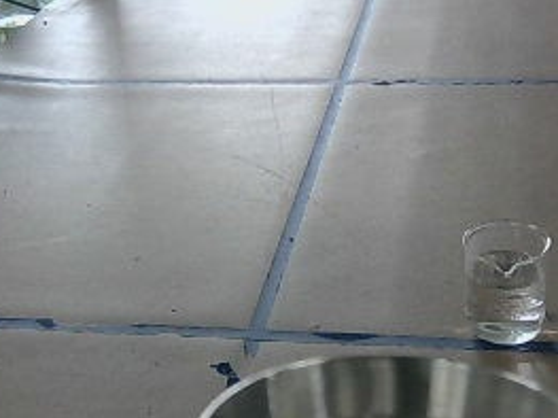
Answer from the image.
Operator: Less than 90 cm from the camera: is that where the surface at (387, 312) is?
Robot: yes
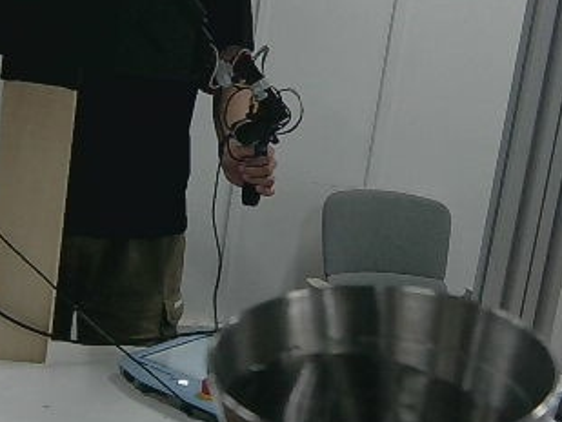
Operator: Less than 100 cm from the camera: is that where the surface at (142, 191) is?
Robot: no
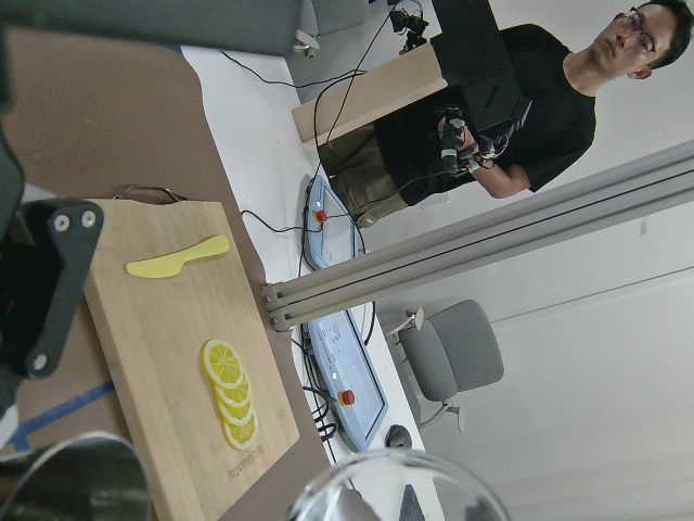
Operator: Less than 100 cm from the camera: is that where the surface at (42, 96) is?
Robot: yes
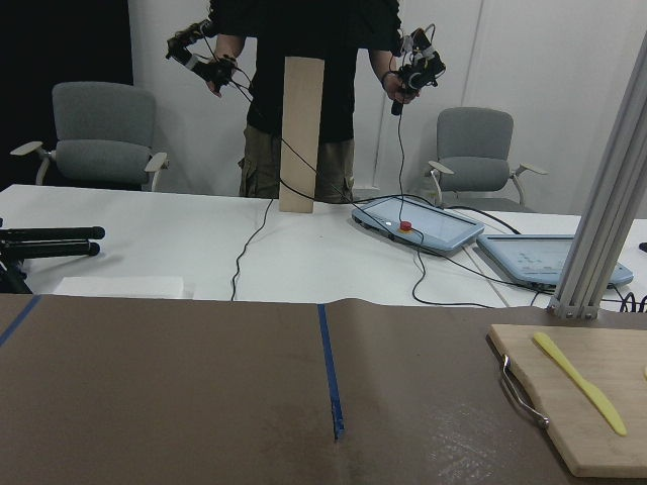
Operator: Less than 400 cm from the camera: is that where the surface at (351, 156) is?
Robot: yes
